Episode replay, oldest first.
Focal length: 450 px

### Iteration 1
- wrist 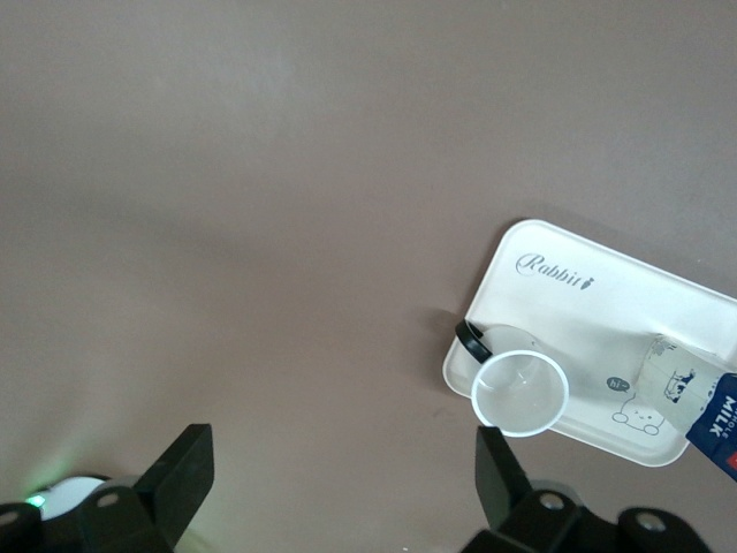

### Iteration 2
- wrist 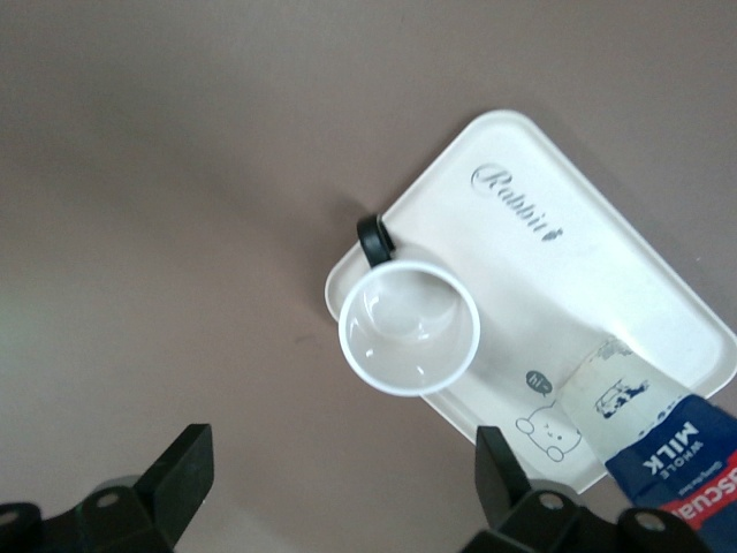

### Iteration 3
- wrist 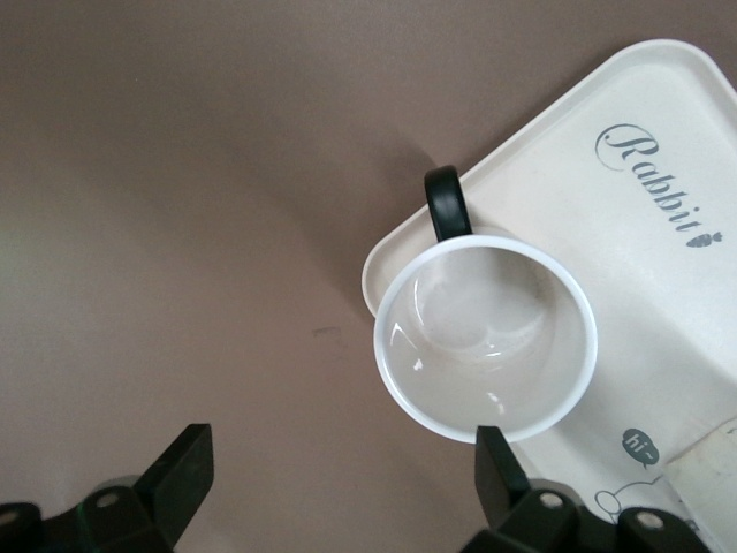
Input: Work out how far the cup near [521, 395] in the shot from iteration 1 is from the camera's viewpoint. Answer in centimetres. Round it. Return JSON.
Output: {"estimate_cm": 53}
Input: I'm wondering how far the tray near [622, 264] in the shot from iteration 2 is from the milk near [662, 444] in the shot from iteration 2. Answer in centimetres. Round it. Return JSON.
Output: {"estimate_cm": 15}
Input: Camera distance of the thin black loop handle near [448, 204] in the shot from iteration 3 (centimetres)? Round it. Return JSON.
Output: {"estimate_cm": 20}
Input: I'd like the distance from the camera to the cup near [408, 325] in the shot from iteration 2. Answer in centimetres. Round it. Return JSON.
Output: {"estimate_cm": 39}
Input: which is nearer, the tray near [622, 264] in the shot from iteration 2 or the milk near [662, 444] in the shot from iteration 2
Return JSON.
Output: {"estimate": "milk"}
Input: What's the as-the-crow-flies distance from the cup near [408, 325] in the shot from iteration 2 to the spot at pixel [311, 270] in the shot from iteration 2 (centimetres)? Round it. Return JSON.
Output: {"estimate_cm": 10}
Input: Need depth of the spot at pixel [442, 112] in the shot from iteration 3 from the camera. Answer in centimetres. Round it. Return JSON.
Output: {"estimate_cm": 26}
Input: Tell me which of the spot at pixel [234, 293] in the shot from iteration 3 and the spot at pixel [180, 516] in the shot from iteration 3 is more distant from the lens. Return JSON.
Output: {"estimate": "spot at pixel [234, 293] in the shot from iteration 3"}
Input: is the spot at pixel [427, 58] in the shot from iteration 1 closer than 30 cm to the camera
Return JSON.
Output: {"estimate": false}
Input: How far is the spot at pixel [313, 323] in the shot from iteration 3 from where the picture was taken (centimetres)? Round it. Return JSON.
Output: {"estimate_cm": 30}
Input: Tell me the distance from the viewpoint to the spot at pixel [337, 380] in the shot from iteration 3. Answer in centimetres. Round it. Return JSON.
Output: {"estimate_cm": 31}
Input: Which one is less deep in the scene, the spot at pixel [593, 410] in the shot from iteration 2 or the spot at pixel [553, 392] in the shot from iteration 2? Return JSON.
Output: {"estimate": "spot at pixel [593, 410] in the shot from iteration 2"}
